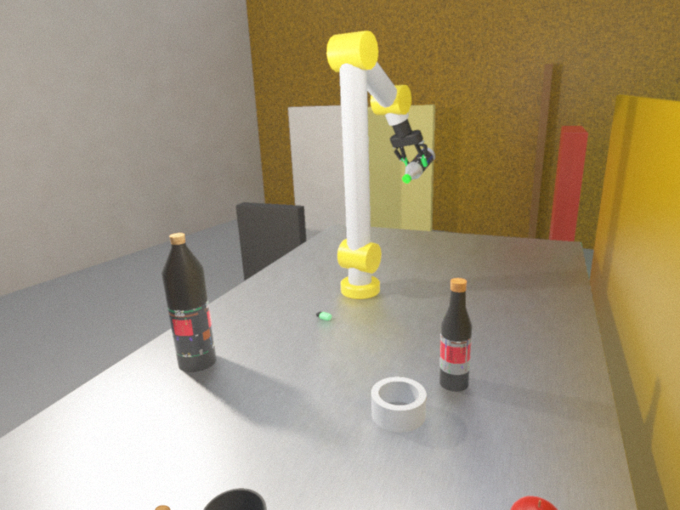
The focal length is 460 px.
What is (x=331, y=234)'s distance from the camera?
6.731 ft

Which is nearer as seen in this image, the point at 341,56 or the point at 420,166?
the point at 341,56

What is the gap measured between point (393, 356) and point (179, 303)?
49.4 centimetres

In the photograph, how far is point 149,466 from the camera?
2.575 feet

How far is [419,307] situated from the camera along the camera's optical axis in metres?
1.32

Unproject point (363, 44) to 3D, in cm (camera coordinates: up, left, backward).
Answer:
(52.8, -5.9, -116.4)

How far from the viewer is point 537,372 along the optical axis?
99.6 cm

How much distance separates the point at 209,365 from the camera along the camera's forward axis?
1.07 meters

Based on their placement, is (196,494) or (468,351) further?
(468,351)

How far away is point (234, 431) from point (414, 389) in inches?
13.66

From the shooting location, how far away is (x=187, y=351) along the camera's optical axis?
103.3 centimetres

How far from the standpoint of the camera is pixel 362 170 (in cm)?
128.7

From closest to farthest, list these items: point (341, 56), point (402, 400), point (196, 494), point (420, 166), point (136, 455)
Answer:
point (196, 494), point (136, 455), point (402, 400), point (341, 56), point (420, 166)

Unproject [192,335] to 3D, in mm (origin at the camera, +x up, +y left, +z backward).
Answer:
(-177, 325, -1023)

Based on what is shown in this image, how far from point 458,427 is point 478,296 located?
23.57 inches

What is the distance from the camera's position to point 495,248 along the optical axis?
177.8 centimetres

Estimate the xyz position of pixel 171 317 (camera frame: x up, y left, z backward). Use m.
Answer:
(-0.137, 0.370, -1.018)

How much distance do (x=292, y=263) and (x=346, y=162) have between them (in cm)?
54.2

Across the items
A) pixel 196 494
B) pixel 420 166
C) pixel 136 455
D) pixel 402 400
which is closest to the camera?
pixel 196 494

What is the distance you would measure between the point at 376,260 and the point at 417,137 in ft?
1.48

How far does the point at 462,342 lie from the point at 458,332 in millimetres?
25

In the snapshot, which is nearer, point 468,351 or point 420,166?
point 468,351

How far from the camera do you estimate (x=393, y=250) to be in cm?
180.7
